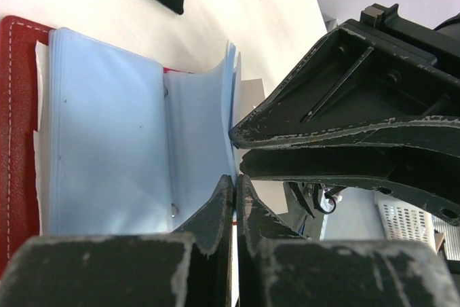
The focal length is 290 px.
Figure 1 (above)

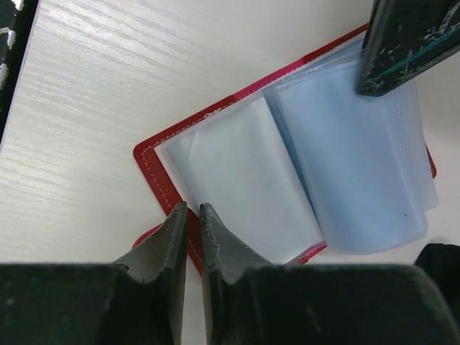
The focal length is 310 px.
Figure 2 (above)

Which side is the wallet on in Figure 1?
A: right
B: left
B
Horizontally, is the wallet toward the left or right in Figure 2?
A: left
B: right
B
